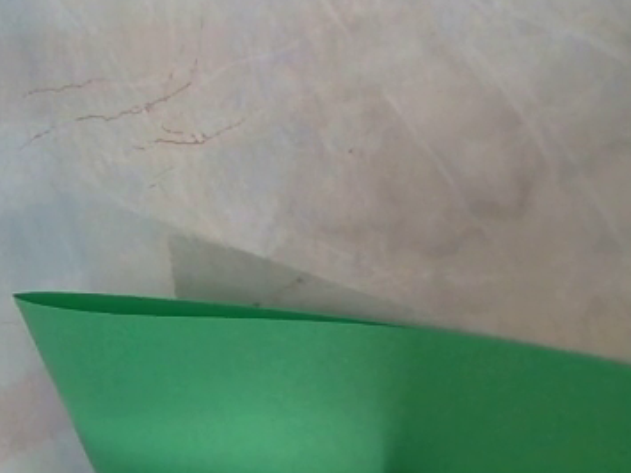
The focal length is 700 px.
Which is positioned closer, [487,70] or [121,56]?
[487,70]

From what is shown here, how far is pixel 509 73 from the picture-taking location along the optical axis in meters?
0.063

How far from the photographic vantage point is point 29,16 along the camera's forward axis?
0.368 ft

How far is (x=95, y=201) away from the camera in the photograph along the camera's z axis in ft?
0.384

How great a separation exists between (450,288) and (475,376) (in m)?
0.010

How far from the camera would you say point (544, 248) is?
0.217ft

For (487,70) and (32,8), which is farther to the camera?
(32,8)

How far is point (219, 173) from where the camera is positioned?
0.094 metres

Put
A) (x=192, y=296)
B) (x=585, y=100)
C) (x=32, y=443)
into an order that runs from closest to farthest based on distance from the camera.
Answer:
1. (x=585, y=100)
2. (x=192, y=296)
3. (x=32, y=443)

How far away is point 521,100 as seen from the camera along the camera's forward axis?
2.49 inches

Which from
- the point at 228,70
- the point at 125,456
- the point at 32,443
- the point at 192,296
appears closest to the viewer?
the point at 228,70

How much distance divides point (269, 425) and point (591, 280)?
0.183 ft

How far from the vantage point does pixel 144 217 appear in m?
0.109

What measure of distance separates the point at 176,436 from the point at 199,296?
28mm

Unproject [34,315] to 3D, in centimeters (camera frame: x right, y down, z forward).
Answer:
(-4.8, 1.4, 12.5)

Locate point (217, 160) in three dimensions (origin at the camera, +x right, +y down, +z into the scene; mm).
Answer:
(-13, -10, 94)

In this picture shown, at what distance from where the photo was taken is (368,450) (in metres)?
0.091

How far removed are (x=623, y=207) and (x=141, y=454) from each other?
0.324 ft

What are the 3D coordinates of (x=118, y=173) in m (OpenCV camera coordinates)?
(-0.030, -0.009, 0.110)

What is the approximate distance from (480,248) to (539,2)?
2.4 cm

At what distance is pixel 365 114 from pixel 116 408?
7.7 centimetres

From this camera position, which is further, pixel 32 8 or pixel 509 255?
pixel 32 8

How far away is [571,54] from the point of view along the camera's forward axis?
0.059 m
